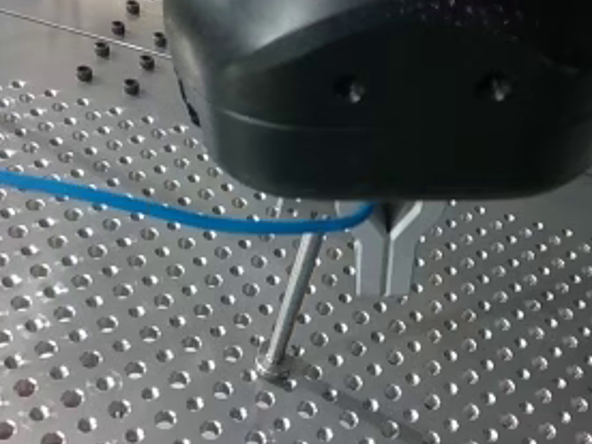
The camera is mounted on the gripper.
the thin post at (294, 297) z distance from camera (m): 0.266
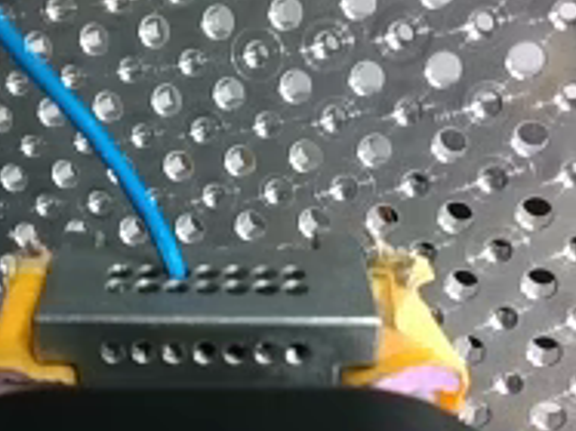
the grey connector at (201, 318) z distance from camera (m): 0.109
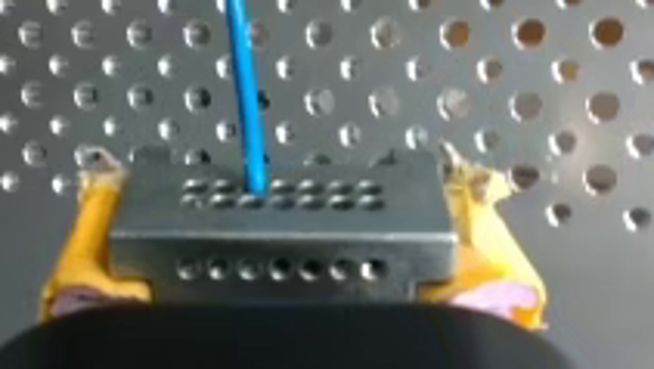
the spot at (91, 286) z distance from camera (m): 0.111
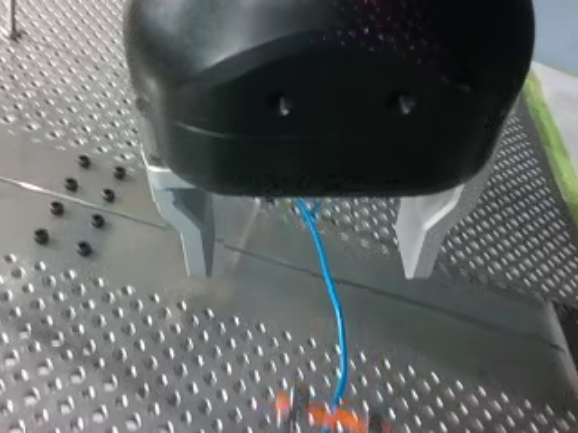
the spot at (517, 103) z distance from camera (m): 0.864
